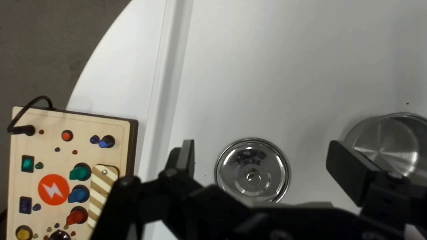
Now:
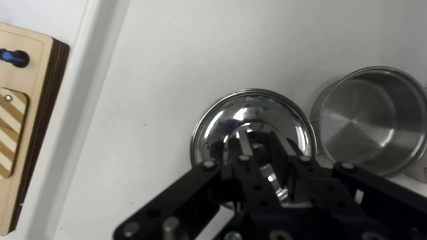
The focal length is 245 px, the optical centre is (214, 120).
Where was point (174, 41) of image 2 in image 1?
[220, 107]
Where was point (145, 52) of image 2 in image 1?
[198, 118]
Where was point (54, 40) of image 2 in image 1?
[130, 123]
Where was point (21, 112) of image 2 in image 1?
[114, 180]
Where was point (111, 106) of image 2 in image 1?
hidden
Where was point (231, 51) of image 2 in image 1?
[267, 108]
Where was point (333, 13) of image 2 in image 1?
[351, 63]
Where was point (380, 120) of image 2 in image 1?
[406, 148]
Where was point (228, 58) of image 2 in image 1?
[266, 113]
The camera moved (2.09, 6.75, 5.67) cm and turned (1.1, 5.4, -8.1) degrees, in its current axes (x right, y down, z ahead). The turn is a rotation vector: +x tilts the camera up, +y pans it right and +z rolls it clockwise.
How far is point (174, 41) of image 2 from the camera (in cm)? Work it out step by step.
Same point in image 1: (220, 107)
Lens distortion: small
Without the rotation = (220, 107) rotated by (-1.1, -5.4, 8.1) degrees = (198, 111)
Shift in y = 111 - 41 = 70 px
Pixels from centre = 111 - 120 = -9 px
Depth = (focal length * move down - pixels from centre * move ahead) / shift = (245 * 6.75 - (-9) * 5.67) / 70 = (1653.75 - (-51.03)) / 70 = 1704.78 / 70 = 24.4 cm
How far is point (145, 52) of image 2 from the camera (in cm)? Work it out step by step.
Same point in image 1: (198, 118)
Lens distortion: small
Without the rotation = (198, 118) rotated by (-1.1, -5.4, 8.1) degrees = (175, 119)
Shift in y = 119 - 52 = 67 px
Pixels from centre = 119 - 120 = -1 px
Depth = (focal length * move down - pixels from centre * move ahead) / shift = (245 * 6.75 - (-1) * 5.67) / 67 = (1653.75 - (-5.67)) / 67 = 1659.42 / 67 = 24.8 cm
